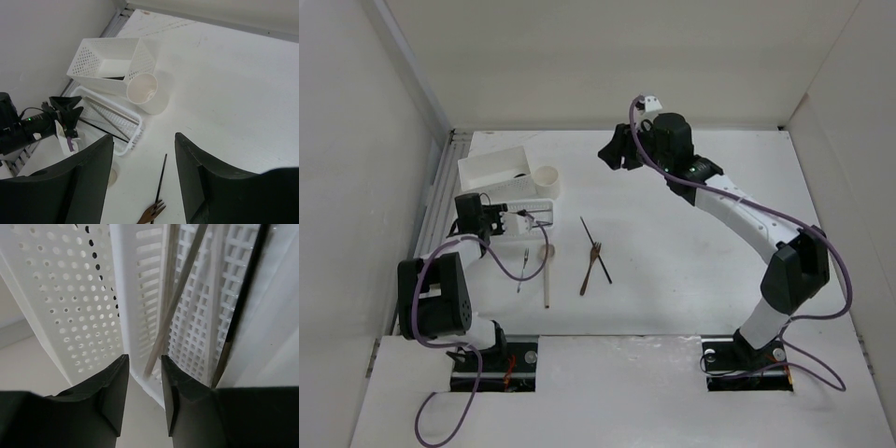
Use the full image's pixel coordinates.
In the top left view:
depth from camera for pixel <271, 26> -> 427 mm
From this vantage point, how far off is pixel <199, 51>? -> 472 mm
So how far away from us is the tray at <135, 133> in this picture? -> 418 mm
